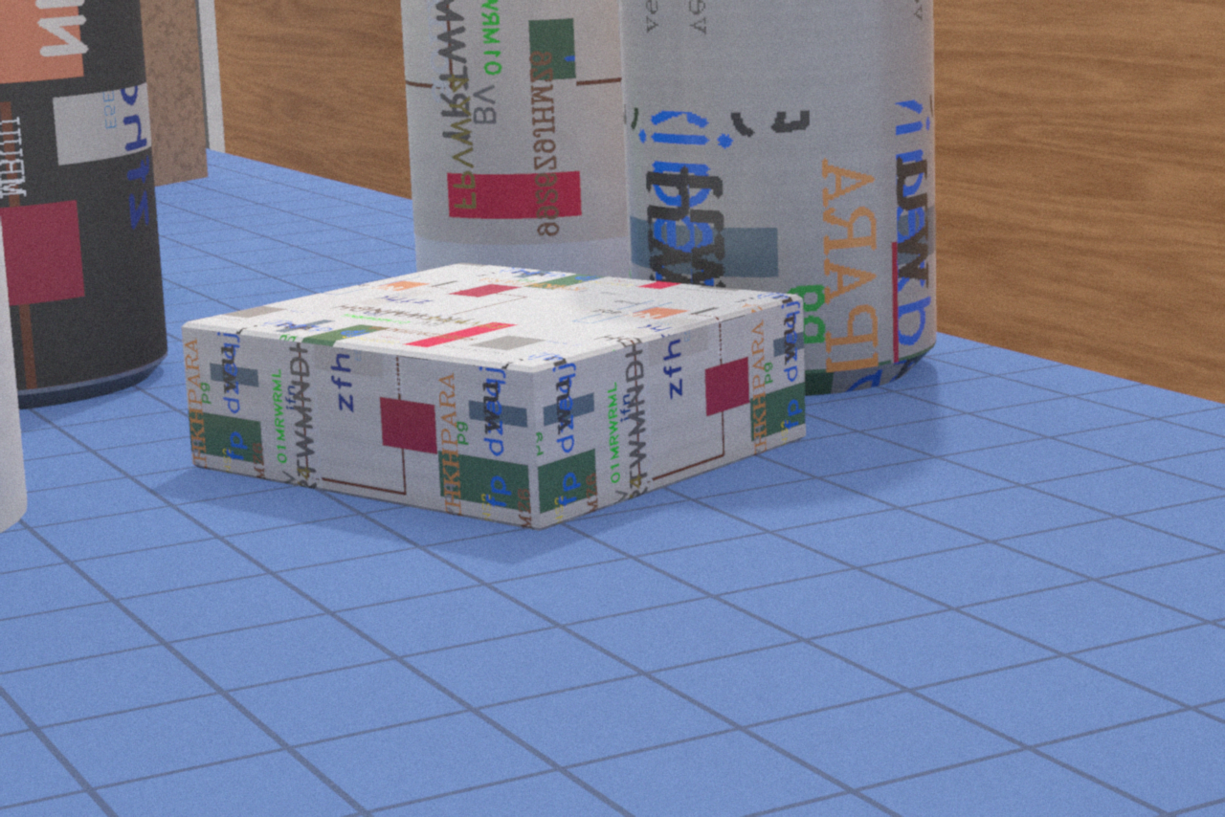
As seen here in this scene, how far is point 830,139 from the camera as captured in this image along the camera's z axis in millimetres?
479

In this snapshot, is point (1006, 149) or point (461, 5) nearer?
point (461, 5)

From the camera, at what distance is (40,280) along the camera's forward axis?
0.505 meters

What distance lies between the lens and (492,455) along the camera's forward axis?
15.90 inches

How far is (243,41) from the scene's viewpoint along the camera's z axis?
5.746 feet

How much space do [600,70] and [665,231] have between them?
0.126m

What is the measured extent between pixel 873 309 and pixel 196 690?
0.203 meters

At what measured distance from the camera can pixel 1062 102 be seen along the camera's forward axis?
92.6 centimetres

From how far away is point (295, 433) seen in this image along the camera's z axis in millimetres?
434

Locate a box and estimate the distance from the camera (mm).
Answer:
[497, 389], 400 mm

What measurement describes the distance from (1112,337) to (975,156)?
0.106m

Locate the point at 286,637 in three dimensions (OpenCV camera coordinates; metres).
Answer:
(-0.047, 0.033, 0.350)

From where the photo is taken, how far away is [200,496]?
43.3 cm

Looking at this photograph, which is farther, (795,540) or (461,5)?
(461,5)

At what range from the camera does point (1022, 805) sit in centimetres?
27.7

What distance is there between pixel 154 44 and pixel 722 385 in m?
0.503

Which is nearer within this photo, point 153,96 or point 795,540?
point 795,540

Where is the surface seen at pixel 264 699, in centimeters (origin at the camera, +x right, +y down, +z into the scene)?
(-4.7, 3.9, 32.4)
